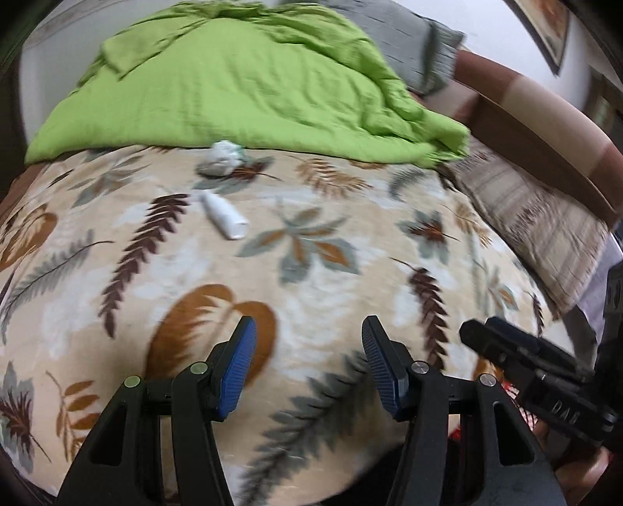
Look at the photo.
depth of the surface at (364, 292)
(in mm)

279 mm.

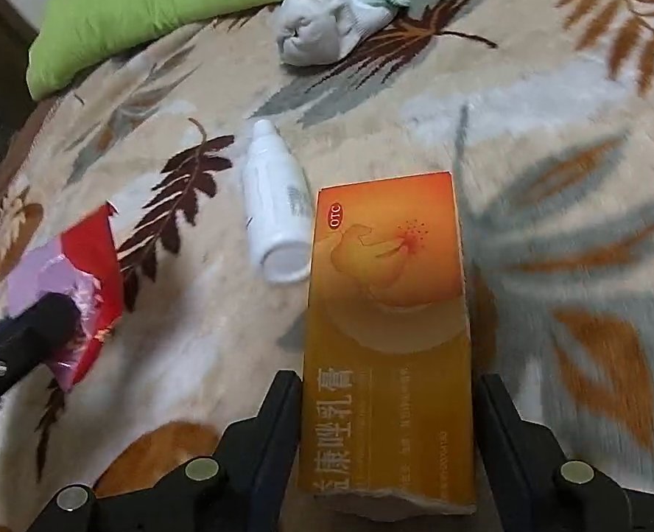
depth of the surface at (293, 49)
(in mm)

242 mm.

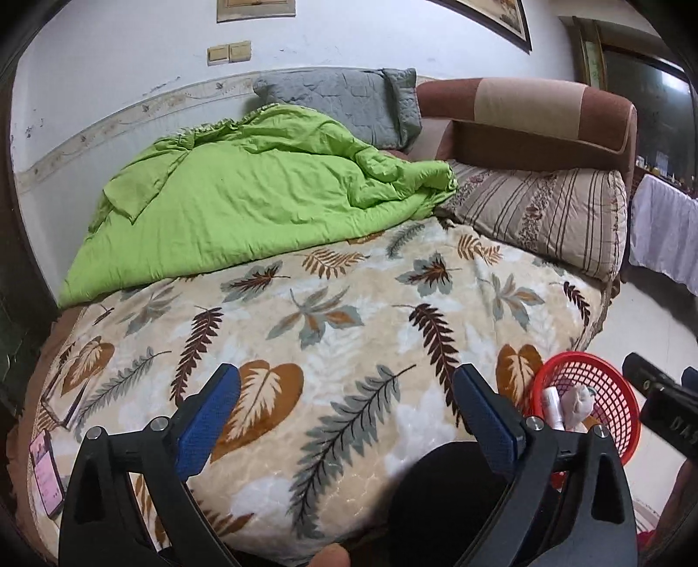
depth of the surface at (306, 121)
(in mm)

743 mm.

